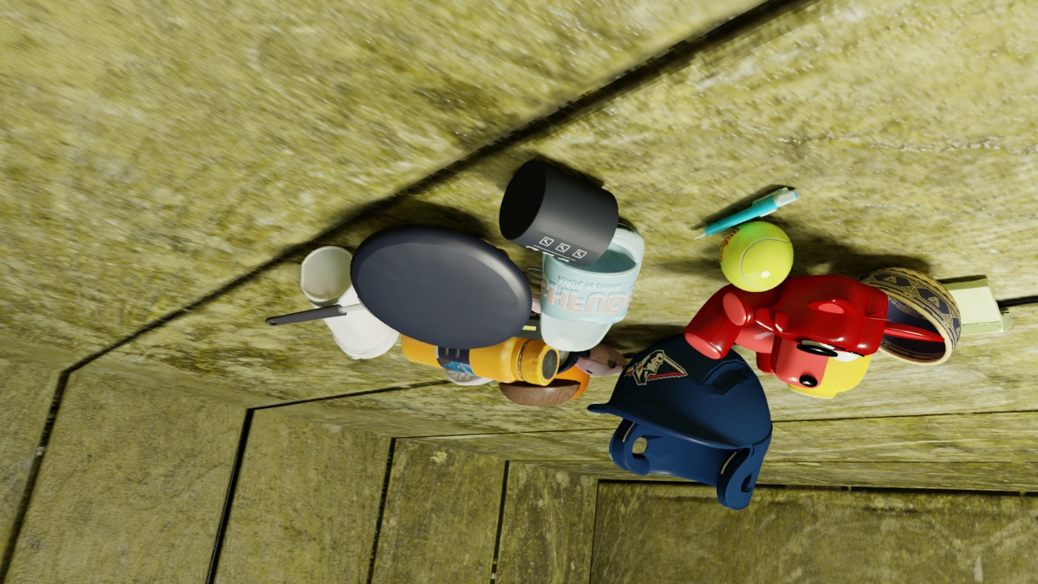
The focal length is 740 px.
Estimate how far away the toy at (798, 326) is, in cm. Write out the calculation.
Edge pixels: (709, 358), (928, 330)
Real size across the line of sight: about 22.0 cm
Size in the image = sqrt((928 - 709)^2 + (358 - 330)^2) = 221 px
Distance from the camera = focal length * real size / size in the image = 740 * 22.0 / 221 = 73.7 cm
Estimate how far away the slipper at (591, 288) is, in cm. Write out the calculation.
Edge pixels: (634, 229), (548, 344)
Real size across the line of sight: about 15.4 cm
Size in the image = sqrt((634 - 548)^2 + (344 - 229)^2) = 144 px
Distance from the camera = focal length * real size / size in the image = 740 * 15.4 / 144 = 79.1 cm
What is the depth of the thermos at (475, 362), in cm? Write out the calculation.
Edge pixels: (402, 351), (559, 361)
Real size across the line of sight: about 22.6 cm
Size in the image = sqrt((559 - 402)^2 + (361 - 351)^2) = 157 px
Distance from the camera = focal length * real size / size in the image = 740 * 22.6 / 157 = 106.5 cm
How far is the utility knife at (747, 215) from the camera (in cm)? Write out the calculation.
Edge pixels: (696, 238), (796, 190)
Real size across the line of sight: about 10.0 cm
Size in the image = sqrt((796 - 696)^2 + (238 - 190)^2) = 111 px
Distance from the camera = focal length * real size / size in the image = 740 * 10.0 / 111 = 66.7 cm
